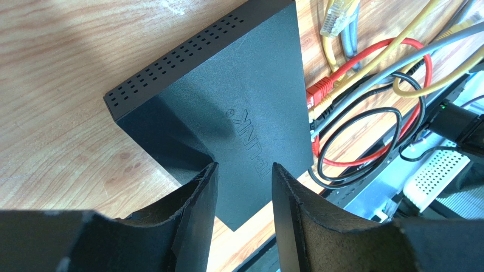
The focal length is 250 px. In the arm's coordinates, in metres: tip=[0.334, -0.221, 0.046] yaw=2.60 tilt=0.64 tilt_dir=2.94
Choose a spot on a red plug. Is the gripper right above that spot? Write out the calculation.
Red plug: pixel (321, 89)
Going straight down, the gripper lands at: (232, 157)
Gap right in the picture ≈ 0.086 m
Gap up in the picture ≈ 0.020 m
Picture right, in the arm's axes = (cos(yaw), sin(yaw)) = (cos(2.60), sin(2.60)) = (-0.857, 0.516)
Picture up, in the arm's axes = (-sin(yaw), cos(yaw)) = (-0.516, -0.857)
Move = gap right · picture right + gap up · picture up = 0.086 · (-0.857, 0.516) + 0.020 · (-0.516, -0.857) = (-0.084, 0.027) m
Target = tip + move = (0.334, -0.221) + (-0.084, 0.027) = (0.250, -0.194) m
Distance to move = √((-0.084)² + 0.027²) = 0.088 m
Lined up (within 0.02 m)? 0.088 ≥ 0.02, so no
